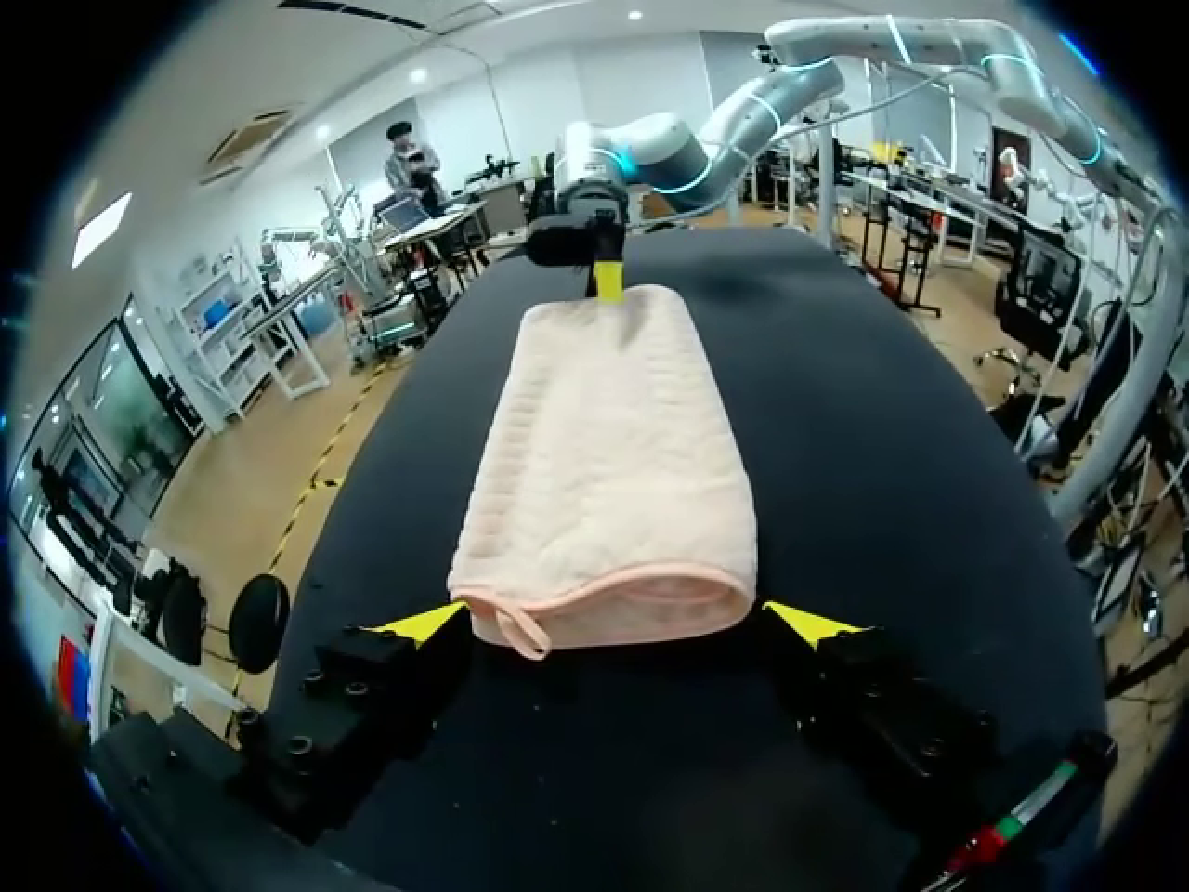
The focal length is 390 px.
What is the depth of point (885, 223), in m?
1.829
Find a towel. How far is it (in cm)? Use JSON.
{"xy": [567, 565], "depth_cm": 21.0}
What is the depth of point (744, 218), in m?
2.922
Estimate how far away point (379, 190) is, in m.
3.065
